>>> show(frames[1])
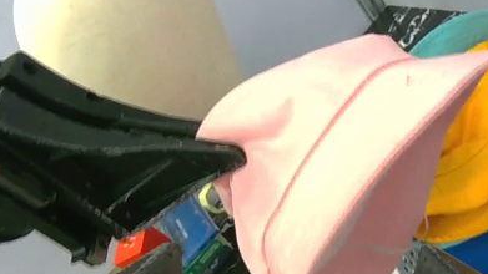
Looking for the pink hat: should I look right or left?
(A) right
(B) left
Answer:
A
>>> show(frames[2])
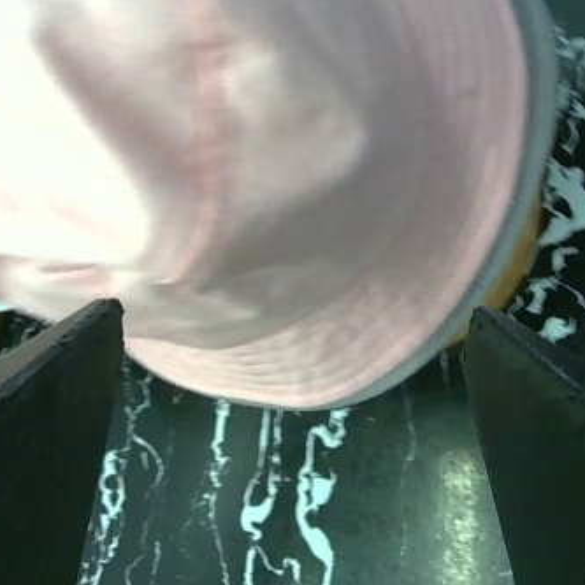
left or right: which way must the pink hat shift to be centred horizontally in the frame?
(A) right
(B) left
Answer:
A
